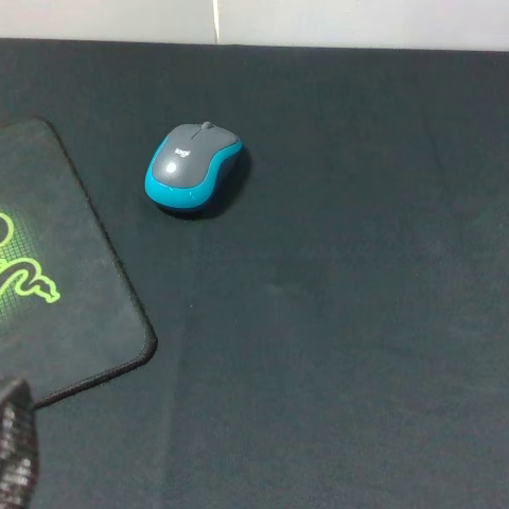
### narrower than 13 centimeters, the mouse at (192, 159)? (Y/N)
Y

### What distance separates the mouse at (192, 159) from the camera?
about 48.7 centimeters

